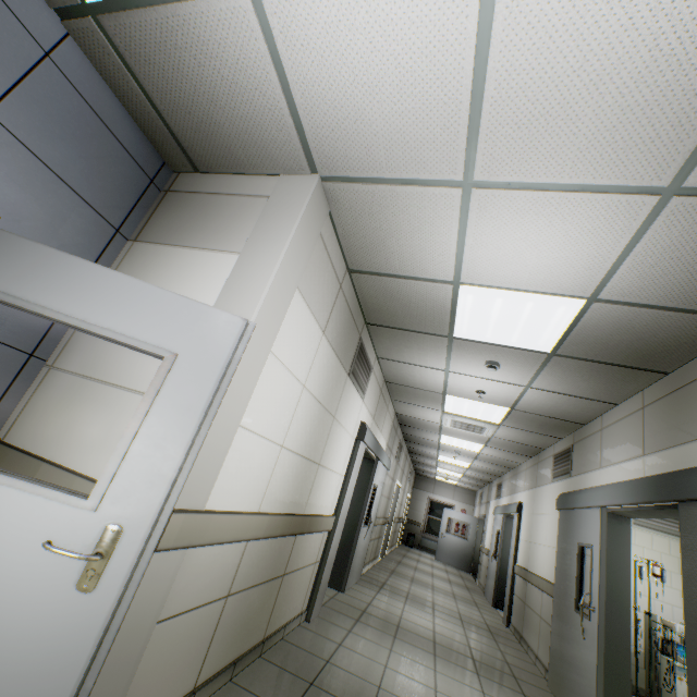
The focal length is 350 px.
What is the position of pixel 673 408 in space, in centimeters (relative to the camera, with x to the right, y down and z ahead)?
(289, 54, 310)

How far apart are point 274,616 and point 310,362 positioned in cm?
237

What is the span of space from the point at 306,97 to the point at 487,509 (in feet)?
45.5

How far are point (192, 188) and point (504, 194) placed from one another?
7.25 ft

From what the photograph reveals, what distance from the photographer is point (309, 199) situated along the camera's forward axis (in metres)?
2.31

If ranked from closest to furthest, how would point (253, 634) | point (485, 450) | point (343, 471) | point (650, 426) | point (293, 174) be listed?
point (293, 174) → point (253, 634) → point (650, 426) → point (343, 471) → point (485, 450)

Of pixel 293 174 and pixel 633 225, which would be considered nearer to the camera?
pixel 633 225

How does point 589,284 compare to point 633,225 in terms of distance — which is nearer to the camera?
point 633,225

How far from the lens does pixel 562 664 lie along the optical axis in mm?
4113

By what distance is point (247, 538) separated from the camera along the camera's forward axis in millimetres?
2311

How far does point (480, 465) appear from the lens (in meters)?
10.4

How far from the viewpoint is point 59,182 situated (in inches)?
81.2

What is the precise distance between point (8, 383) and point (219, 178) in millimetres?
1892

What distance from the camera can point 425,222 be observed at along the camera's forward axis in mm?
2459

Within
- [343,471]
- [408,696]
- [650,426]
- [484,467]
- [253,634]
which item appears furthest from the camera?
[484,467]

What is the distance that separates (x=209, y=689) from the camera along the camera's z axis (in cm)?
227

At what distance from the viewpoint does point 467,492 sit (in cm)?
1734

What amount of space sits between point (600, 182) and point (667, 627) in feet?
22.4

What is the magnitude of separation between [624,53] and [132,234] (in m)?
2.93

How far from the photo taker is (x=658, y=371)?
3287 mm

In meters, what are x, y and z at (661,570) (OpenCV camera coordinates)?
(3.80, 2.69, 4.23)

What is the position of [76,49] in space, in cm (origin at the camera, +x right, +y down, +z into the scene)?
(-158, -174, 202)

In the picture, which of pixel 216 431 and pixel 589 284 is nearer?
pixel 216 431
